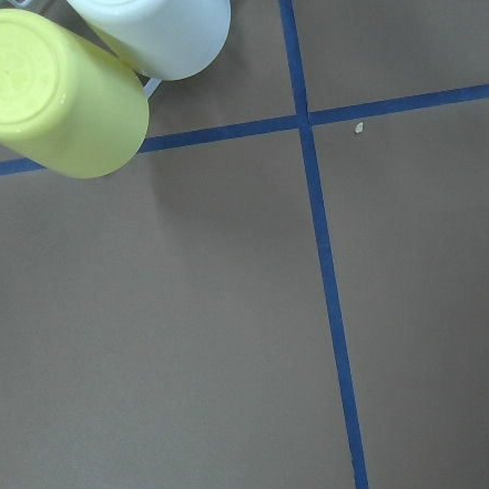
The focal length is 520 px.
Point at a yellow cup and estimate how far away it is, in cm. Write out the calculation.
Position in the image: (42, 91)
Edges: (15, 151), (78, 36)
Span in pixels = sqrt((78 - 15)**2 + (151 - 36)**2) = 131 px
Real span ~ 6.0 cm
Depth = focal length * real span / span in pixels = 520 * 6.0 / 131 = 23.8 cm
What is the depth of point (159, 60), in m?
0.275
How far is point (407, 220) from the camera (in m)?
0.384
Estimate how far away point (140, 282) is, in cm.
38.6
